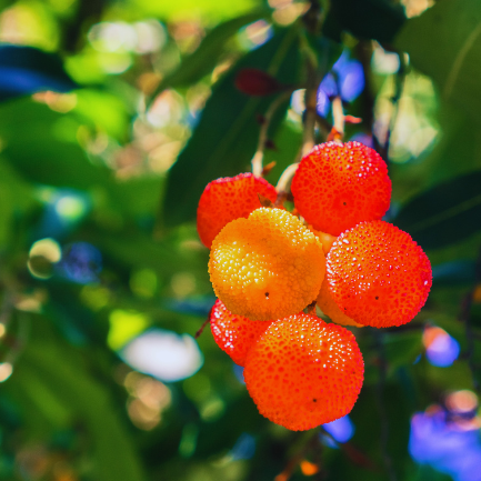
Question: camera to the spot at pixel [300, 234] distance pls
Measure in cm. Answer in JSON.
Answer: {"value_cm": 13.7}

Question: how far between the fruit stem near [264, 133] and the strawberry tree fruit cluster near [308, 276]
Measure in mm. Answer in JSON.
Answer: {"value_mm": 33}

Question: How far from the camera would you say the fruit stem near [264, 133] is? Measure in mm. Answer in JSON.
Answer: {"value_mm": 155}

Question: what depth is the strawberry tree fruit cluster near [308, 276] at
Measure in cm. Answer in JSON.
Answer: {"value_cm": 13.6}

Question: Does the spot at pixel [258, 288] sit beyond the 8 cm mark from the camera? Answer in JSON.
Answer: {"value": true}

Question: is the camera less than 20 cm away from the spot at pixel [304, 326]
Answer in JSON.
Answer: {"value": true}

